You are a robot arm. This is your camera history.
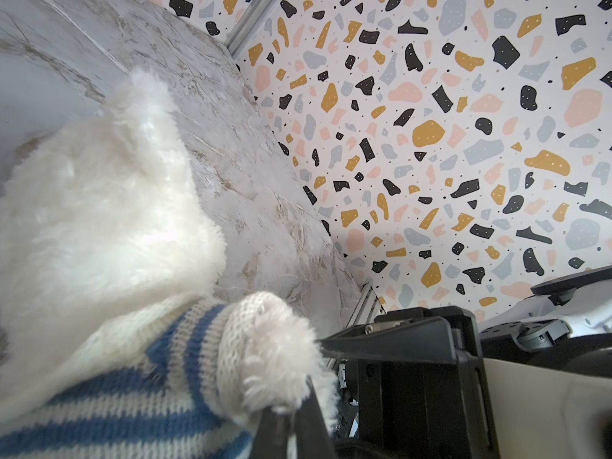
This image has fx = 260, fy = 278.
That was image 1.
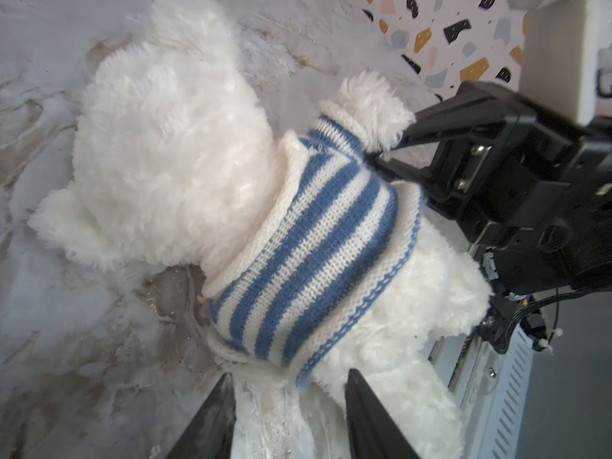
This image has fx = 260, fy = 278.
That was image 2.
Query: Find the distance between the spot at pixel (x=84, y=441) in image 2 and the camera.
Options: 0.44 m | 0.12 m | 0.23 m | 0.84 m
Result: 0.12 m
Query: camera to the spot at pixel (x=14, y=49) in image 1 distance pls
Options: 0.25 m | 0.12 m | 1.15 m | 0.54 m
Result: 0.25 m
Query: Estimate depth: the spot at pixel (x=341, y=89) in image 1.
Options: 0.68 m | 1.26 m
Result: 0.68 m
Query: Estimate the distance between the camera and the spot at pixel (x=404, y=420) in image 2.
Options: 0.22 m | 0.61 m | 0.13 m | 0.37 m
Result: 0.13 m
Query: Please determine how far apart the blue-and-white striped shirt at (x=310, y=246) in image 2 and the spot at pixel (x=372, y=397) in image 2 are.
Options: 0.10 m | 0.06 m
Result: 0.06 m
